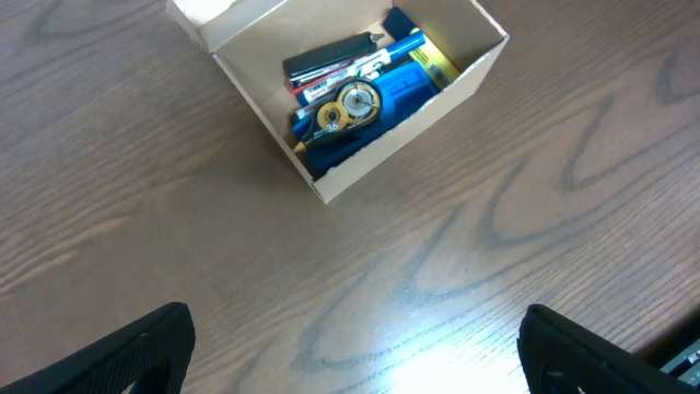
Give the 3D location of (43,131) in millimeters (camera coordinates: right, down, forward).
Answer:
(-340, -73, 386)

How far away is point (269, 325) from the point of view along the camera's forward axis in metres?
0.339

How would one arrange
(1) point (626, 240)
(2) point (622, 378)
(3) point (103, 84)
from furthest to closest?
(3) point (103, 84) > (1) point (626, 240) > (2) point (622, 378)

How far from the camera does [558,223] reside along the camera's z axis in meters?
0.342

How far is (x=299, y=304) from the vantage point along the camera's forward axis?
0.341m

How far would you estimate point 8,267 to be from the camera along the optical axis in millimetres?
361

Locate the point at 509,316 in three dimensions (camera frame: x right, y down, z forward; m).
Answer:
(0.146, 0.111, 0.329)

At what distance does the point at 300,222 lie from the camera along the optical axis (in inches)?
13.95

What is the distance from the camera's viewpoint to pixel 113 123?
384 mm

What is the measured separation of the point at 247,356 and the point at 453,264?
0.702ft

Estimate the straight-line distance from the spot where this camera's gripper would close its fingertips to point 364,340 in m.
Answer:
0.257

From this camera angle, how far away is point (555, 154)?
0.354m

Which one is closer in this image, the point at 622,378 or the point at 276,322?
the point at 622,378

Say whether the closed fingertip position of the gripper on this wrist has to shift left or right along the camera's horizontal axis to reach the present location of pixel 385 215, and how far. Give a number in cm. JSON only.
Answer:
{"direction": "right", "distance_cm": 3.3}

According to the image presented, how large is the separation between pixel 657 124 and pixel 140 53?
1.824 feet

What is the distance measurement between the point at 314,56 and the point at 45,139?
31.0 centimetres

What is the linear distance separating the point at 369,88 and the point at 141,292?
0.983 feet

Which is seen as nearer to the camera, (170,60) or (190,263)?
(190,263)

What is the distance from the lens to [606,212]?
1.121 feet

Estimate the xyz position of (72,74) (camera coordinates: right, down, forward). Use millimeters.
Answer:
(-316, -139, 397)

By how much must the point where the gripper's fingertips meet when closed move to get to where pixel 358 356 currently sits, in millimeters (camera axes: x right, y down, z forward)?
(6, 113, 234)

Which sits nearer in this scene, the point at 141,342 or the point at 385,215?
the point at 141,342

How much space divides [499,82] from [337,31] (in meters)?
0.176

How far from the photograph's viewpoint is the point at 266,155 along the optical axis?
36.8 centimetres

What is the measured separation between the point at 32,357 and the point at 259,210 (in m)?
0.262

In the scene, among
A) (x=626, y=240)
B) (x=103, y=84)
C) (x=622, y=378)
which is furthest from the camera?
(x=103, y=84)

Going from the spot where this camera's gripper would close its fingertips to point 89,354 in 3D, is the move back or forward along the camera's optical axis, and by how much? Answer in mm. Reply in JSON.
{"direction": "back", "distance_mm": 30}
